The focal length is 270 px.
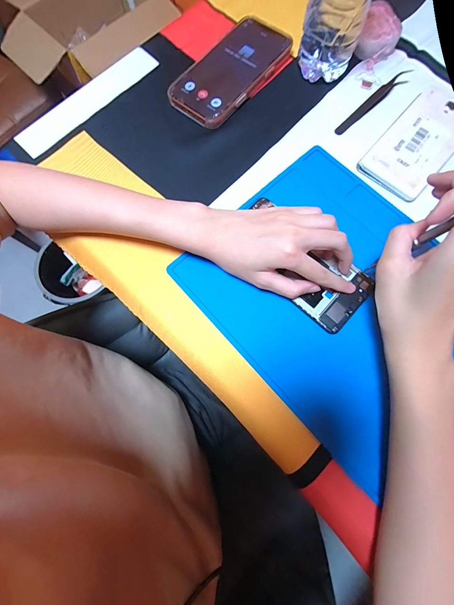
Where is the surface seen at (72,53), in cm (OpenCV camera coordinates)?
(-35.2, -56.7, 62.0)

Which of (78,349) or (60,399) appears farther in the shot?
(78,349)

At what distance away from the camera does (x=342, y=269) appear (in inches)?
10.68

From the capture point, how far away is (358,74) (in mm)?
342

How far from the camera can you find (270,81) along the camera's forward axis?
13.64 inches

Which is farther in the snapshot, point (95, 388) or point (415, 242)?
point (95, 388)

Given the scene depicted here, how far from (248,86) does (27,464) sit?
446 millimetres

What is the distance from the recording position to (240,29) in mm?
356

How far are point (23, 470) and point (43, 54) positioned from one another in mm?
1034

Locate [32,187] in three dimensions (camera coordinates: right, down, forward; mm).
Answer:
(-185, -110, 259)

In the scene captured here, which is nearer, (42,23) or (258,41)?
(258,41)

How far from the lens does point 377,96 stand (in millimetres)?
325

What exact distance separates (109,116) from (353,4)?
294 millimetres

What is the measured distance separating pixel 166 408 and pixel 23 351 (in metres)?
0.21

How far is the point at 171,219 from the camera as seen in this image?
0.819 feet

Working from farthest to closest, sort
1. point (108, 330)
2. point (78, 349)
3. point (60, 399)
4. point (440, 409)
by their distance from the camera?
point (108, 330) > point (78, 349) > point (60, 399) > point (440, 409)

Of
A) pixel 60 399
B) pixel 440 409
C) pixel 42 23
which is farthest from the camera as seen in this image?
pixel 42 23

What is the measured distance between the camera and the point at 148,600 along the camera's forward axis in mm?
225

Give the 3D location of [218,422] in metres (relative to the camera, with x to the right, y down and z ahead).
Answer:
(-0.014, 0.195, 0.442)

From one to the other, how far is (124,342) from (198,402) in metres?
0.17

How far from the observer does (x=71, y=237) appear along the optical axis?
0.990ft

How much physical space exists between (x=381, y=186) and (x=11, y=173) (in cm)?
38.6

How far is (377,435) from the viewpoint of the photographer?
0.23 meters
